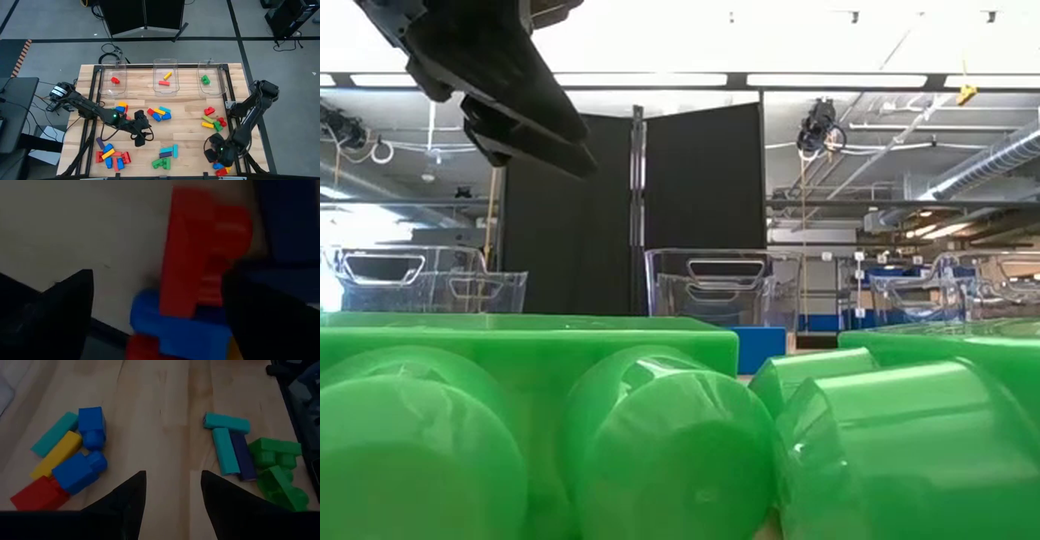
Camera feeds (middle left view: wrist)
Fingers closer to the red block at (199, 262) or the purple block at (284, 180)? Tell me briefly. It's the red block.
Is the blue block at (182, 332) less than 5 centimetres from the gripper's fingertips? no
